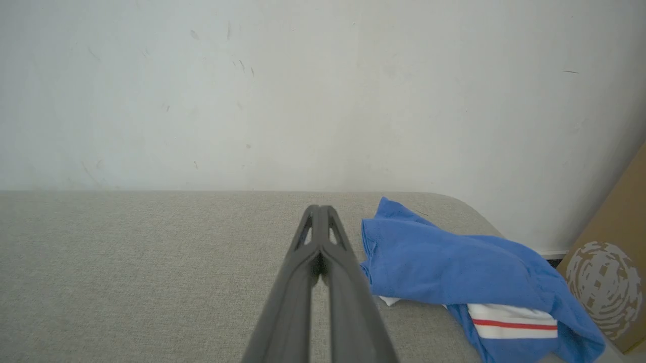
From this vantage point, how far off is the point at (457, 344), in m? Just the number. 0.218
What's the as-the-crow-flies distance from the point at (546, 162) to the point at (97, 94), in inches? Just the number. 39.6
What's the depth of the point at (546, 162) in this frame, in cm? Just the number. 58.5
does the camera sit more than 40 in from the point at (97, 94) No.
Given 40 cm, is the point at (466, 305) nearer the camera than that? Yes.
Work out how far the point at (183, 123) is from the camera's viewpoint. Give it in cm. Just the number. 51.8
